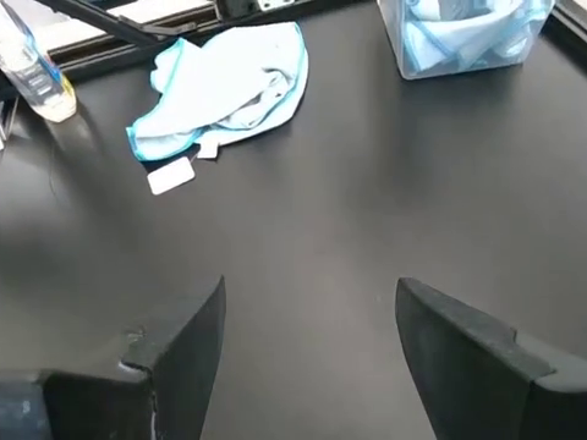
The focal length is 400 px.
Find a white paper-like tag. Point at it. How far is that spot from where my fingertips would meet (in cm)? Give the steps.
Where the fingertips would meet: at (313, 289), depth ≈ 10.9 cm
White paper-like tag: at (175, 172), depth ≈ 45.4 cm
Ahead = object depth - fingertip depth = 45.4 - 10.9 = 34.5 cm
Right of the fingertips ≈ -12.6 cm
Down from the fingertips ≈ -7.5 cm
Straight-line distance = sqrt(ahead^2 + right^2 + down^2) = sqrt(34.5^2 + (-12.6)^2 + (-7.5)^2) = 37.5 cm
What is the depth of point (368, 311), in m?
0.33
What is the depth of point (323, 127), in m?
0.46
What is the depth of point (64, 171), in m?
0.49
